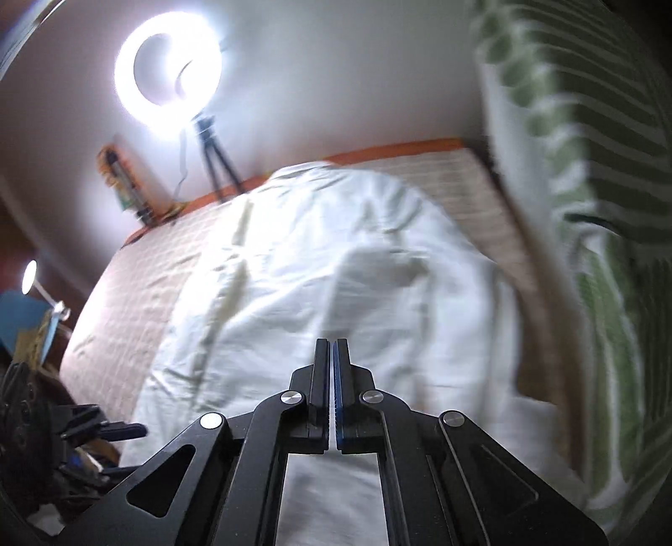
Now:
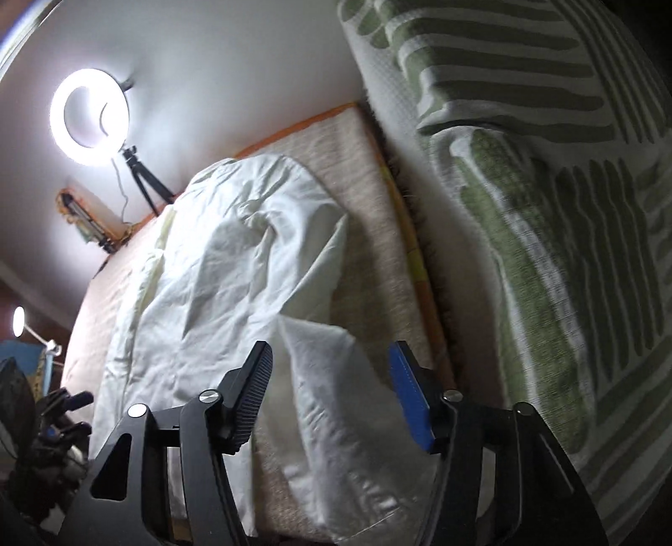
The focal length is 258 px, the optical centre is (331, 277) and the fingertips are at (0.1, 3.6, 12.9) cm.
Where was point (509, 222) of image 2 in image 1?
[623, 321]
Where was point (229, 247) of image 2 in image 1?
[370, 280]
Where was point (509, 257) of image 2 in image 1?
[618, 347]
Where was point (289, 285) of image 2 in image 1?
[484, 352]
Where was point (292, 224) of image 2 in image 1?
[460, 276]
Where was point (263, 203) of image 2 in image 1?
[402, 236]
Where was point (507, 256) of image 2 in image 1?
[617, 346]
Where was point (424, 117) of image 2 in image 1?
[567, 201]
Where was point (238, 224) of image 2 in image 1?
[383, 256]
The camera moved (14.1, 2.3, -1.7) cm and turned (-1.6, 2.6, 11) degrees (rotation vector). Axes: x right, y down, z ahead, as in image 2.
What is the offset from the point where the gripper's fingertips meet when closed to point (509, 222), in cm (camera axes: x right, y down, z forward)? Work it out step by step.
Same point in image 1: (623, 321)
Lens distortion: too large to triangulate
Depth: about 14.1 cm
Right of the camera: about 12.0 cm
Down from the camera: about -3.7 cm
Offset = (right, down, depth) - fingertips = (12.0, -3.7, 14.1) - (0.1, 3.6, 12.9) = (11.9, -7.3, 1.2) cm
Would the fingertips close on that exact spot? no
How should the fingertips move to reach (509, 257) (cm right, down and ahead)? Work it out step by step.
Same point in image 1: (618, 347)
Lens distortion: too large to triangulate
Depth: about 13.9 cm
Right of the camera: about 11.6 cm
Down from the camera: about -1.3 cm
Offset = (right, down, depth) - fingertips = (11.6, -1.3, 13.9) - (0.1, 3.6, 12.9) = (11.5, -4.9, 1.0) cm
Would the fingertips close on that exact spot? no
